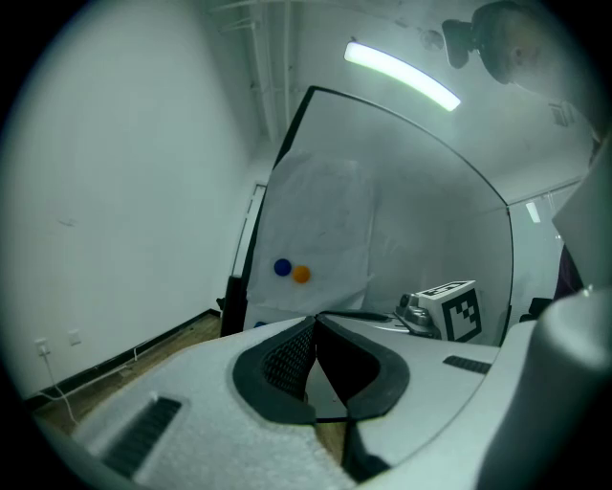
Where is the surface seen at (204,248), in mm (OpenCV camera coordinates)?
(-1427, 52, 1715)

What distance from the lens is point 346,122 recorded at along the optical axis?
0.304 meters

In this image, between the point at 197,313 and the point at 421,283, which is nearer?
the point at 421,283

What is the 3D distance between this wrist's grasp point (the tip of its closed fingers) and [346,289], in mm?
154

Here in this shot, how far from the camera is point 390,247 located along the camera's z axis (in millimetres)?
271

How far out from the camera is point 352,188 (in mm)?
266

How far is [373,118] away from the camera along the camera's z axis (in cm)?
32.0

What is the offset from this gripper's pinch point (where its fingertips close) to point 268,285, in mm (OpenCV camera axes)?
(-79, 18, 130)

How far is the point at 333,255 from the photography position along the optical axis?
10.18 inches

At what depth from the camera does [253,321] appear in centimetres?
23.3

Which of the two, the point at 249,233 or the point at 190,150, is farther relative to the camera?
the point at 249,233

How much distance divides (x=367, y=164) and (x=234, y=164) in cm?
232.0

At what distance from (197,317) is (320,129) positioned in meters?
2.539

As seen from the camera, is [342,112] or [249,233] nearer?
[342,112]

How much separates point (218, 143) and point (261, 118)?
3.851ft

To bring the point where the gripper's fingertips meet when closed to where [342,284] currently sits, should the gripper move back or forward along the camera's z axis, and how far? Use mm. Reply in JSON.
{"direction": "forward", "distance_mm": 141}

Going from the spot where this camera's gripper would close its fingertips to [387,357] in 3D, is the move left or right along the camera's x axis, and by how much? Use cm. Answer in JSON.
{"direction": "right", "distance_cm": 2.6}

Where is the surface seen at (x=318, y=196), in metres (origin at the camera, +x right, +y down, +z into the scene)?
(0.018, -0.090, 0.263)

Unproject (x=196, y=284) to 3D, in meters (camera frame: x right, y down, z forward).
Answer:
(-1.528, 0.546, 1.636)

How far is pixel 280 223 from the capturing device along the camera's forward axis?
0.254 metres

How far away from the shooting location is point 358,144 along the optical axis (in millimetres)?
296

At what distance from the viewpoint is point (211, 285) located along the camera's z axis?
2016 millimetres

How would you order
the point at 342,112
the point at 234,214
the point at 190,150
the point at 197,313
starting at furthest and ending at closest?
the point at 234,214, the point at 197,313, the point at 190,150, the point at 342,112

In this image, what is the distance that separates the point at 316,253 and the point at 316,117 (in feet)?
1.117

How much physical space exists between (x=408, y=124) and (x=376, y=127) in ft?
0.531

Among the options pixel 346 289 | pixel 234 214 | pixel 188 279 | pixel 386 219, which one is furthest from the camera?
pixel 234 214

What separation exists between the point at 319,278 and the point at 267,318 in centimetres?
11.9
